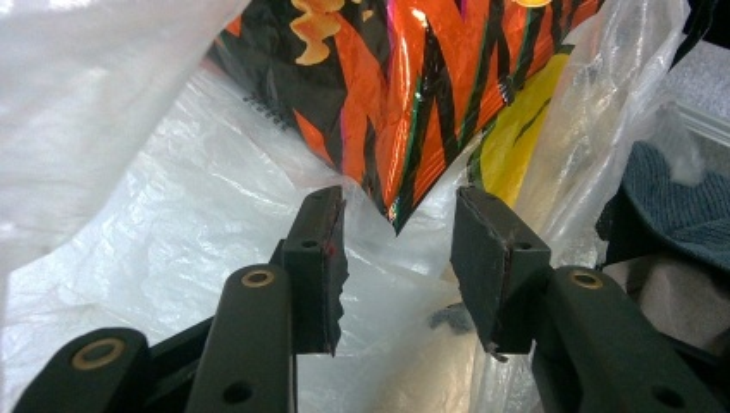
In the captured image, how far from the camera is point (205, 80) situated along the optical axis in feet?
0.652

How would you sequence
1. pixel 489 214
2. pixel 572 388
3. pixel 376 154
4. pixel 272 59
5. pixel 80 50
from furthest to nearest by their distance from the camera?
pixel 80 50 > pixel 272 59 > pixel 376 154 > pixel 489 214 > pixel 572 388

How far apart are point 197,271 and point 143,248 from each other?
0.026 meters

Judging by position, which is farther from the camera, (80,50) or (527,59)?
(80,50)

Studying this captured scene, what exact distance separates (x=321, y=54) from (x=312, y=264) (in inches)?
3.81

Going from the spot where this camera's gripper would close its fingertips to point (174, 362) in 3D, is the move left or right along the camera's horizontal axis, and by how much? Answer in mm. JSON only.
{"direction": "left", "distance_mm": 43}

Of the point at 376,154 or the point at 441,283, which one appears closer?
the point at 376,154

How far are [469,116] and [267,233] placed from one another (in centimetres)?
9.6

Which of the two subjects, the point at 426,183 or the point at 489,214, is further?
the point at 426,183

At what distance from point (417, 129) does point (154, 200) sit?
12.3cm

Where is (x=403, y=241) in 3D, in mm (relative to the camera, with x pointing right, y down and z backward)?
(17, 16, -170)

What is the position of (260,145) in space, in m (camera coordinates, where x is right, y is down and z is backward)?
(-0.050, -0.030, -0.180)

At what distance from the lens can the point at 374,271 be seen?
0.166m

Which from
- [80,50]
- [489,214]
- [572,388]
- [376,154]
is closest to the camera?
[572,388]

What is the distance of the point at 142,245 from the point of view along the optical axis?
6.26 inches

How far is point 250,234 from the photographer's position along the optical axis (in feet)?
0.535

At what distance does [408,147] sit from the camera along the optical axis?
12.8 centimetres

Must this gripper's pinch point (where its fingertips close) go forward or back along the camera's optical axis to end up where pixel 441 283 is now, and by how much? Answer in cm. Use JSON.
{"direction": "forward", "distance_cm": 5.1}

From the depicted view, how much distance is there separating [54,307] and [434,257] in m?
0.157

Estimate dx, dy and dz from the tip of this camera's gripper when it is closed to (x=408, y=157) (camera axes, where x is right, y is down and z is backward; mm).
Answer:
(5, -24, -15)

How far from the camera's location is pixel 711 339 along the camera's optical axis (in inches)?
7.72

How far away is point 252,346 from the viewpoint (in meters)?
0.055

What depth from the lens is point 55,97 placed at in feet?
0.609

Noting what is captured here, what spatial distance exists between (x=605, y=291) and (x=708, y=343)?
0.646 ft

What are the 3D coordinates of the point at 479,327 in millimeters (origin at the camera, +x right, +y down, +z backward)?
(27, 28, -87)

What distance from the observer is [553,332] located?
0.069 m

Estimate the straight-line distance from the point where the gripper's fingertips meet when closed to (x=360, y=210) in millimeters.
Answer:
56
